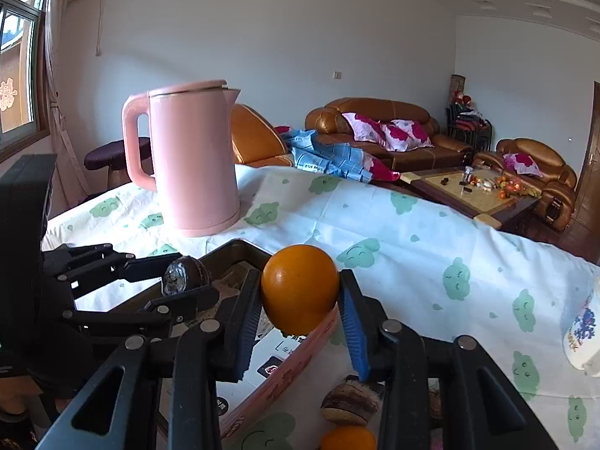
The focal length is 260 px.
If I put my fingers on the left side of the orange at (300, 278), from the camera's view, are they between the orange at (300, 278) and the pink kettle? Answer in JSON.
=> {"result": "yes"}
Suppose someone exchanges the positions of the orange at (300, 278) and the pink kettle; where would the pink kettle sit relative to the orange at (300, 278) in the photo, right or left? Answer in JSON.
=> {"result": "right"}
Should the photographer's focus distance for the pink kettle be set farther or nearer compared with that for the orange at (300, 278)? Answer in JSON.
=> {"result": "farther"}
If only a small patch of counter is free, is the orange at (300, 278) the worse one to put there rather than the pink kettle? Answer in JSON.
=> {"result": "no"}
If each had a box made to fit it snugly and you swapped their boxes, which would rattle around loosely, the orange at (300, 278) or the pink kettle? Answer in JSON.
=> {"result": "the orange"}
